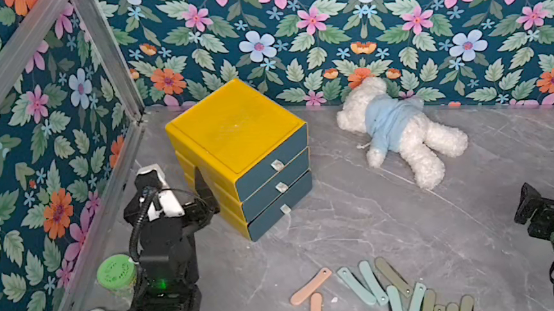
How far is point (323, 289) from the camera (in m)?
0.918
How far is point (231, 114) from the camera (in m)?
0.921
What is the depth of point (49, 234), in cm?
92.3
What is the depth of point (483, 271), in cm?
94.4
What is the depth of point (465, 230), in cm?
100.7
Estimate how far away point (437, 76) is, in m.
1.184
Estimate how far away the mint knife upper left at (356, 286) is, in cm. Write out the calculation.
True size ≈ 9.5 cm
Edge pixels: (339, 268), (372, 304)
Size in pixels = sqrt((372 - 339)^2 + (304 - 268)^2) = 49 px
Focal length ≈ 470 px
Depth = focal length * true size / size in pixels = 470 * 9.5 / 49 = 91.1 cm
